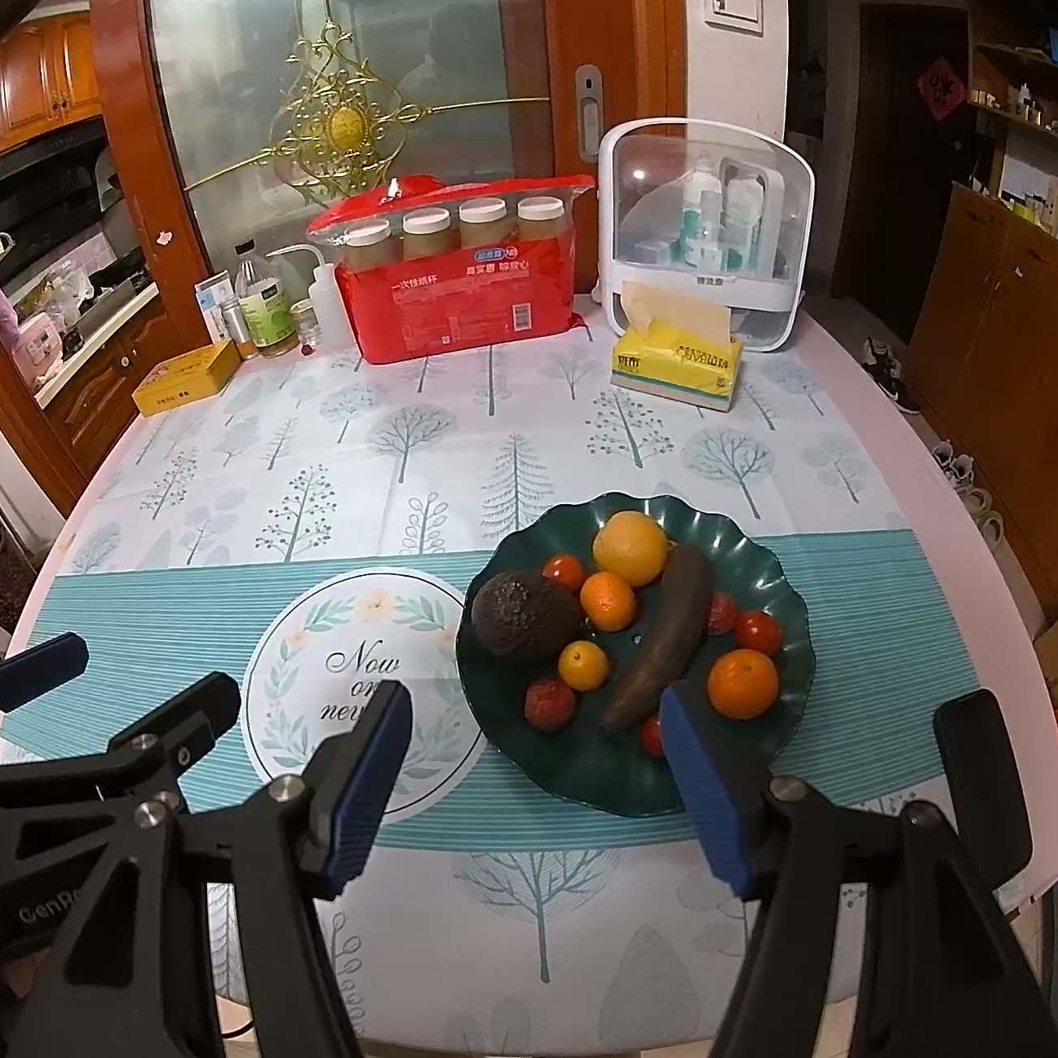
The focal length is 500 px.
<question>does moving the yellow box at (196, 374) to the avocado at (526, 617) mean bringing it closer to the camera or farther from the camera?</question>
<answer>closer</answer>
<question>Would you say the avocado is wider than 3 centimetres? Return a boolean.</question>
<answer>True</answer>
<question>The yellow box at (196, 374) is the destination. Which way should the white organizer box at (644, 172) be pushed: left or right?</question>
<answer>left</answer>
<question>Hey, the place where the white organizer box at (644, 172) is: how would the dark green fruit bowl at (590, 765) have to move to get there, in the camera's left/right, up/down and forward/back? In cm, please. Count right and down and forward as positive.</question>
<answer>9.4, -57.4, 16.1</answer>
<question>which way does the red cherry tomato at (758, 632) need to move to get to the avocado? left or right?</question>
<answer>left</answer>
<question>Image-space vertical direction needed to move the white organizer box at (644, 172) onto the avocado: up or down?</question>
<answer>down</answer>
<question>versus the yellow box at (196, 374), is the red cherry tomato at (758, 632) farther or closer in camera depth?</question>
<answer>closer</answer>
